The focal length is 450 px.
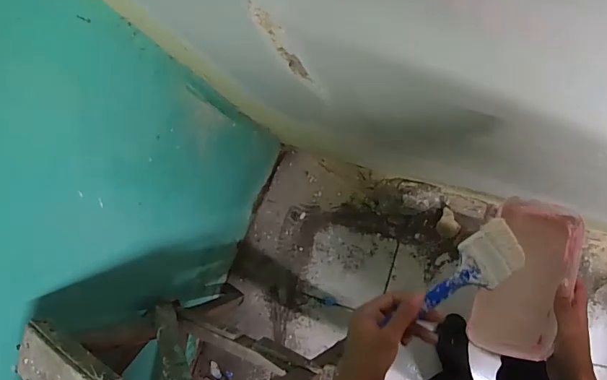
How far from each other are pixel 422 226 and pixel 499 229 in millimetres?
972

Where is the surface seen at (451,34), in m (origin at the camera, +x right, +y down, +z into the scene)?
(0.146, -0.158, 0.411)

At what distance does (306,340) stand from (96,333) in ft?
2.538

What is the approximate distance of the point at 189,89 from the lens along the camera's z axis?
101.3cm

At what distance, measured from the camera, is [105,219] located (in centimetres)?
93.0

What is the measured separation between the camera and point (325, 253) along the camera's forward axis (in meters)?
1.496

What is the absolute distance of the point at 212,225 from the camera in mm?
1294

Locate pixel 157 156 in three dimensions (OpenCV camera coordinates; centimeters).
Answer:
(-34.7, -7.4, 100.8)

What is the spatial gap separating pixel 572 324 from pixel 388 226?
1.030 m

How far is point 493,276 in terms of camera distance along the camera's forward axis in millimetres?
451

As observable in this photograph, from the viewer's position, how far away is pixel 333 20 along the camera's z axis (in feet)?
1.633

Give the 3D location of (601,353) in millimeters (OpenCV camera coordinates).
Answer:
(949, 564, 1150)

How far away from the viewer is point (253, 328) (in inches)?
61.02

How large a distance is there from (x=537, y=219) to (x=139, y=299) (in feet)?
3.267

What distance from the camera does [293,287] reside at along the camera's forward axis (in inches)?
60.59

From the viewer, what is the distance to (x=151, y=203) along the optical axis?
1038 mm
